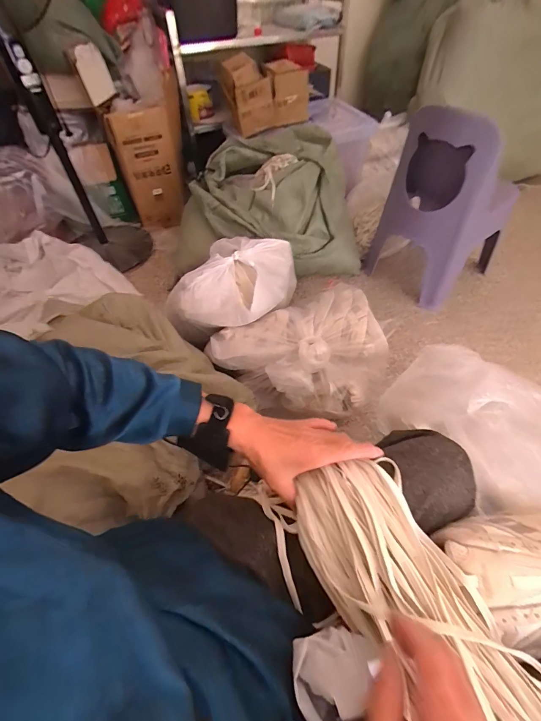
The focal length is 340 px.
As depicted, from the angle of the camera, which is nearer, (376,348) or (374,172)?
(376,348)

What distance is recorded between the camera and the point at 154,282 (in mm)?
1369

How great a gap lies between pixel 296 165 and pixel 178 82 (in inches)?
23.70

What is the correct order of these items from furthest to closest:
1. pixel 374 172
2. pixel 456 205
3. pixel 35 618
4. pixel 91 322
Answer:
pixel 374 172
pixel 456 205
pixel 91 322
pixel 35 618

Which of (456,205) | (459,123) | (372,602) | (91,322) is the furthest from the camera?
(456,205)

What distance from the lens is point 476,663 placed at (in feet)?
0.913

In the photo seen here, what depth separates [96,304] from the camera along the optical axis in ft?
2.472

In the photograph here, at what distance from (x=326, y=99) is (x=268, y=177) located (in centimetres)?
64.5

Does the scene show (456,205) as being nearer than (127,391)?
No

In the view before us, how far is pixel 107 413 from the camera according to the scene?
32.9 cm

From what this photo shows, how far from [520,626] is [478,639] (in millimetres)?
82

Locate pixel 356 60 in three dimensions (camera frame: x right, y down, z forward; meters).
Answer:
(0.408, -1.418, 1.585)

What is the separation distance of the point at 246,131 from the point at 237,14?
42.9 cm

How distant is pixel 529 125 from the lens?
1.566 m

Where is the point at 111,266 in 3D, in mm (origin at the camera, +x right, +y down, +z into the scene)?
(-639, -376, 1348)

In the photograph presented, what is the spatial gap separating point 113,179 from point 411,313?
1336 mm

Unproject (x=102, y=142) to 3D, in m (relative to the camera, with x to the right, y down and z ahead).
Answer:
(-0.675, -0.876, 1.349)

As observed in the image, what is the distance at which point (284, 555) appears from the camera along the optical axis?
14.82 inches

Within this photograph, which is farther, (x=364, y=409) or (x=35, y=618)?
(x=364, y=409)

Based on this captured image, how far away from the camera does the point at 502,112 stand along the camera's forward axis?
1.526 metres

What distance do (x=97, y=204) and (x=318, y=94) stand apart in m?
1.050

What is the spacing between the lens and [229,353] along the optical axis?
82.4 cm

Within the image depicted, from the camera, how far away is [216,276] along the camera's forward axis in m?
0.845
